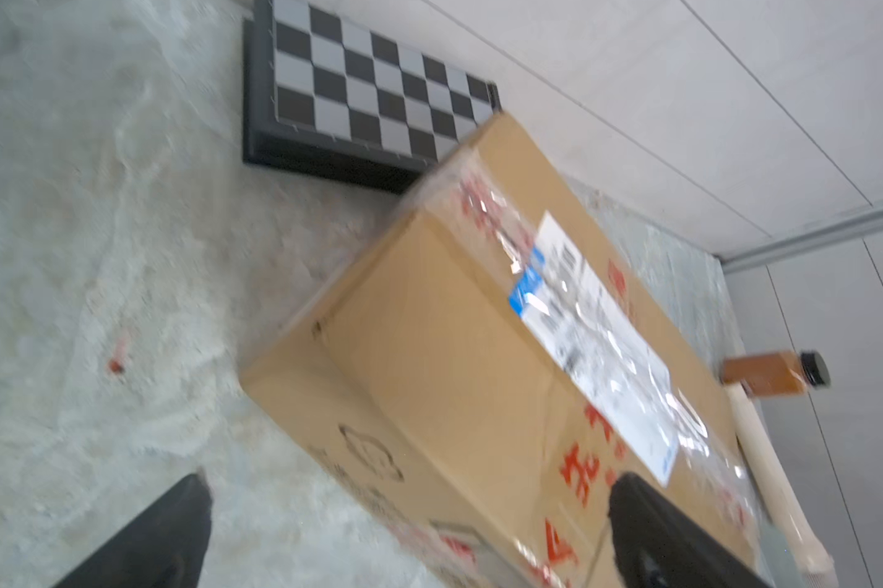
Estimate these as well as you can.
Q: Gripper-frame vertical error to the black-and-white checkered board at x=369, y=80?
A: up: 5.7 centimeters
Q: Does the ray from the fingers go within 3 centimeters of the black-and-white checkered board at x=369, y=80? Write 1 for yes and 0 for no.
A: 0
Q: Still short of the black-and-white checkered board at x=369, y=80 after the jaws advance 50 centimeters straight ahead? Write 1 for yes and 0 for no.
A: 0
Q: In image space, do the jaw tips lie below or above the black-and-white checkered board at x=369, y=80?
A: below
